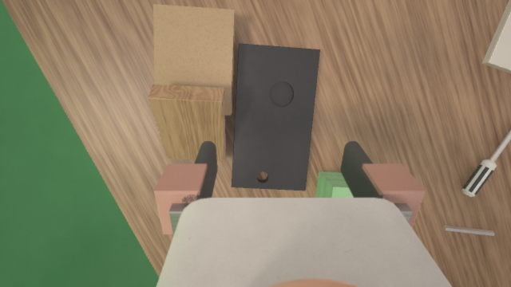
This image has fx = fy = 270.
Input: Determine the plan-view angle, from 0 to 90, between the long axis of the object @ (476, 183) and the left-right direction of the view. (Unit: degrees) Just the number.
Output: 60
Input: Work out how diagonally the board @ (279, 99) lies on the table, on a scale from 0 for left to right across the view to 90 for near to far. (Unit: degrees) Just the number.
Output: 86
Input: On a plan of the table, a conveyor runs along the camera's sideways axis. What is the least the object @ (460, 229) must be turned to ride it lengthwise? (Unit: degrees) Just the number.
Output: 8
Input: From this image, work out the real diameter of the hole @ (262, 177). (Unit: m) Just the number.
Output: 0.014
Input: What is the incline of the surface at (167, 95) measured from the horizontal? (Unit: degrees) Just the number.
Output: 47
